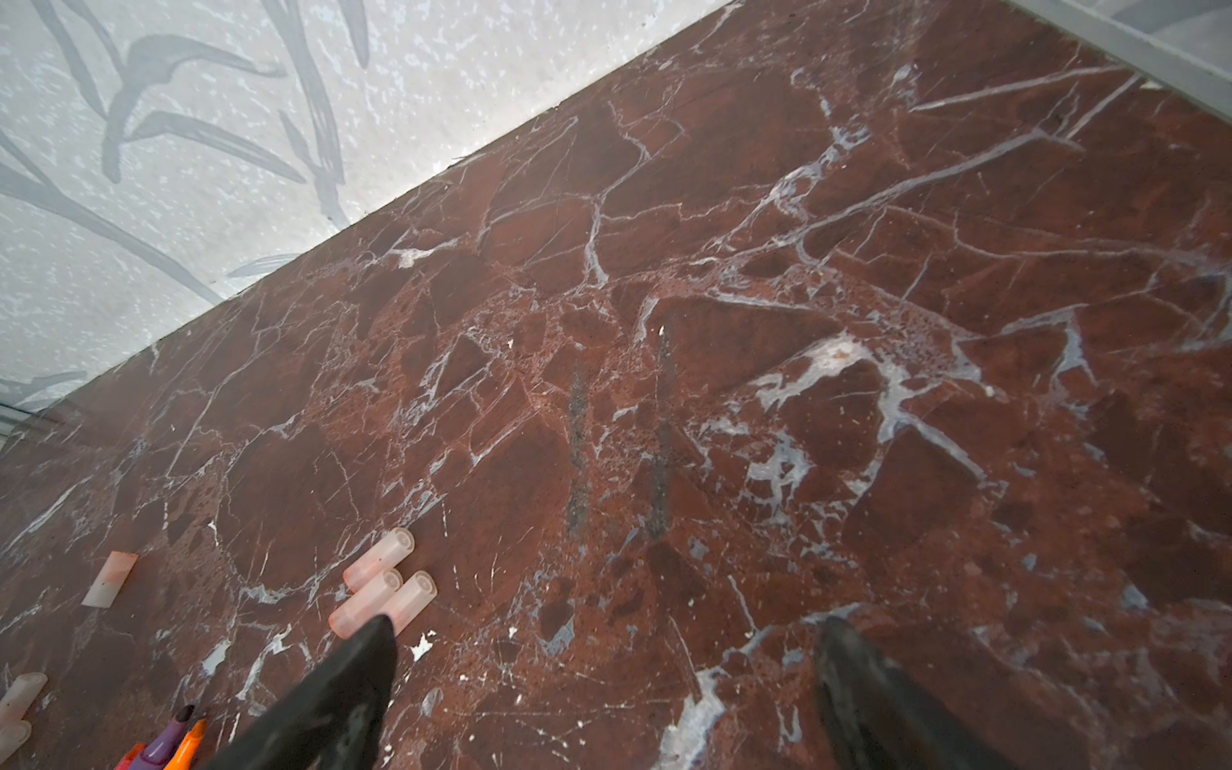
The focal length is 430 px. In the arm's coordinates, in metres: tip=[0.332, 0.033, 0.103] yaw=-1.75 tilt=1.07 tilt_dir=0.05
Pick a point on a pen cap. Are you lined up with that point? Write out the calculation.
Pen cap: pixel (395, 547)
Going straight down, the gripper lands at: (692, 653)
Error right in the picture ≈ -0.151 m
Error up in the picture ≈ 0.051 m
Picture right, in the arm's axes = (cos(yaw), sin(yaw)) = (cos(-1.75), sin(-1.75)) = (-0.178, -0.984)
Picture up, in the arm's axes = (-sin(yaw), cos(yaw)) = (0.984, -0.178)
Move = error right · picture right + error up · picture up = -0.151 · (-0.178, -0.984) + 0.051 · (0.984, -0.178) = (0.077, 0.140) m
Goal = tip + move = (0.332, 0.033) + (0.077, 0.140) = (0.409, 0.173) m
Distance to move = √(0.077² + 0.140²) = 0.160 m
Lined up (within 0.02 m)? 0.160 ≥ 0.02, so no
